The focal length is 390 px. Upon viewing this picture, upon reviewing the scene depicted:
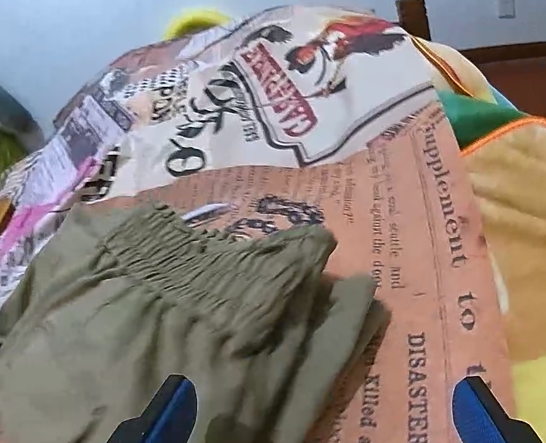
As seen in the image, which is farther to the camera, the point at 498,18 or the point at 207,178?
the point at 498,18

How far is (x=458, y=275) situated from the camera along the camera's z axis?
0.20 metres

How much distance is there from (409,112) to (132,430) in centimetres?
32.4

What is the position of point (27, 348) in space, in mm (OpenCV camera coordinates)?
(-158, 72, 203)

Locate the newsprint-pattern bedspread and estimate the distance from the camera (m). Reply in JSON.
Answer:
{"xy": [461, 218], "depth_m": 0.230}

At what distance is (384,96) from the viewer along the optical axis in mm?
353

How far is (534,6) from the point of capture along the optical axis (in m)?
1.27

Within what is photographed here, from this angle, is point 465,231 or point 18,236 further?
point 18,236

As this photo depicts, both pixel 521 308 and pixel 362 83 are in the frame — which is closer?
pixel 521 308

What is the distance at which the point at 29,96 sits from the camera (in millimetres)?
1516

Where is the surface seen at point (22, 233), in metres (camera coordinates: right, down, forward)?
(-0.403, 0.002, 0.536)

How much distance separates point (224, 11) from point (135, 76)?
87.4 cm

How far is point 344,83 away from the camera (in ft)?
1.31

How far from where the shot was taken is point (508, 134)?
26.0 centimetres

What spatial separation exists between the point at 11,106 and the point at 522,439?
1.98m

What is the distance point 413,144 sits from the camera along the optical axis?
30.1cm

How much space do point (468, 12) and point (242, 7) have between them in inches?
36.34

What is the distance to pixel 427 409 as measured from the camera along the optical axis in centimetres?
15.6
